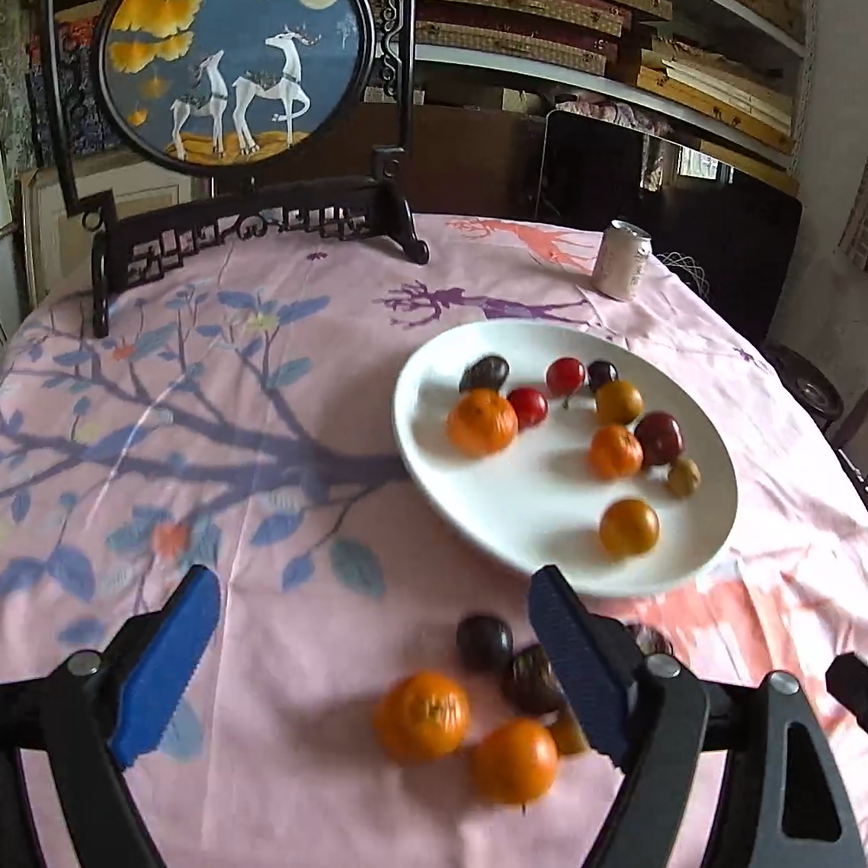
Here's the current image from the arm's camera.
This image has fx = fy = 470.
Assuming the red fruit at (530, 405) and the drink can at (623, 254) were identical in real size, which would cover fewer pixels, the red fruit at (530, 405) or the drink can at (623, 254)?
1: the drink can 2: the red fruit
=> 1
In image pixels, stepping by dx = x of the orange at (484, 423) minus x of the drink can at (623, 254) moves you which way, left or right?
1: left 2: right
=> 1
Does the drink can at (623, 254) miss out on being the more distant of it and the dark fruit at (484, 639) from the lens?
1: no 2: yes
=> 1
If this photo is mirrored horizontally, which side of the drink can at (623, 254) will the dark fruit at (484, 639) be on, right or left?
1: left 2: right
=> 2
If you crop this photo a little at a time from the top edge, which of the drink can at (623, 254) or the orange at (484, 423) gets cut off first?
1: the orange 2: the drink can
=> 2
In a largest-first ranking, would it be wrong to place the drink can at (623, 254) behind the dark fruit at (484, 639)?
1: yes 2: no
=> 1
